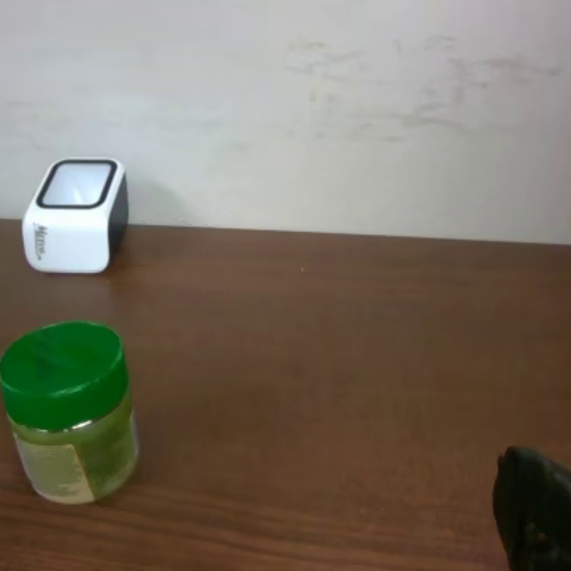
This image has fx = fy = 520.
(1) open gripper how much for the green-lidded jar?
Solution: 6.0 centimeters
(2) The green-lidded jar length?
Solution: 10.0 centimeters
